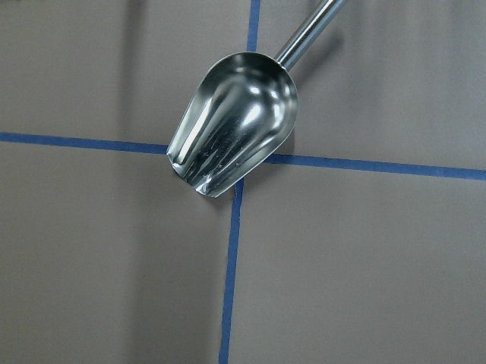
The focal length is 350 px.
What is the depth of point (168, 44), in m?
0.375
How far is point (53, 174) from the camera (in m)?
0.381
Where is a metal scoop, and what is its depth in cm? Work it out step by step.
Position in the image: (235, 133)
Opposite edges: (213, 66), (296, 109)
Apparent size = √((296 - 213)² + (109 - 66)²) = 93 px
Actual size ≈ 8.8 cm
Distance = focal length × actual size / apparent size = 350 × 8.8 / 93 = 33.1 cm
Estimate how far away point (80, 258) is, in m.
0.377
